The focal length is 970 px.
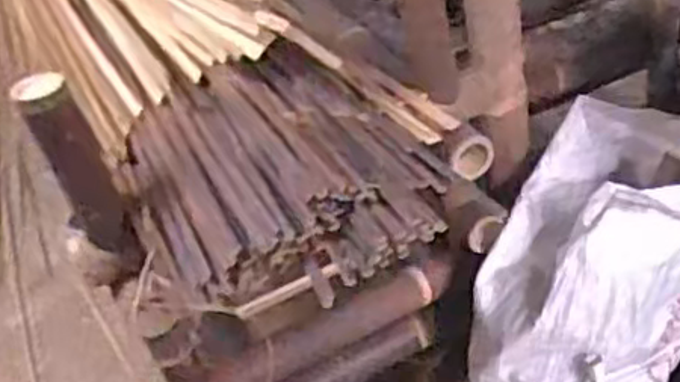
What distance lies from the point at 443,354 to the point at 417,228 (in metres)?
0.822

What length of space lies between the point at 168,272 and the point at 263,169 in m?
0.176

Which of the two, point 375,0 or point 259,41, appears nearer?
point 259,41

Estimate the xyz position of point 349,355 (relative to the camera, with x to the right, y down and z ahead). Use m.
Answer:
(0.018, 0.288, 1.700)

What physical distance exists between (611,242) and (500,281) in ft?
0.760

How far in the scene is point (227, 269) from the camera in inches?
47.86

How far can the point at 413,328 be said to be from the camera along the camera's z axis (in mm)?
1714

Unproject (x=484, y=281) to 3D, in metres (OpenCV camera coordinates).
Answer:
(0.230, 0.144, 1.531)

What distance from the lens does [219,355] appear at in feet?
5.195

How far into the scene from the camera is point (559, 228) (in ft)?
5.158

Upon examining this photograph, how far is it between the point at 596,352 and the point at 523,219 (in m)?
0.262

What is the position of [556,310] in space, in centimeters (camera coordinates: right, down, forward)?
(32.2, 17.8, 141.6)

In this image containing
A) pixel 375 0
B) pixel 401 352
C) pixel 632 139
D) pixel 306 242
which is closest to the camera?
pixel 306 242

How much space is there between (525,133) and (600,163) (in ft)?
0.486

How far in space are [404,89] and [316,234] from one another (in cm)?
36.5

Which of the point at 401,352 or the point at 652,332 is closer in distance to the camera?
the point at 652,332

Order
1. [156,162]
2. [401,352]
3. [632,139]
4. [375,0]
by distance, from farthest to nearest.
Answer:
[375,0]
[401,352]
[632,139]
[156,162]

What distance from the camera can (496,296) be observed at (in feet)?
5.025

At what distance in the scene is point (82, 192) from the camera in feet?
4.375

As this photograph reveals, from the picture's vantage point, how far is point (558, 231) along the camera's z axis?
1.575 m

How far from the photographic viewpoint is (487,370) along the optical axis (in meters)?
1.501

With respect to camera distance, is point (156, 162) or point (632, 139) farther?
point (632, 139)

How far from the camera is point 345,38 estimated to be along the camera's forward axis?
1825 millimetres
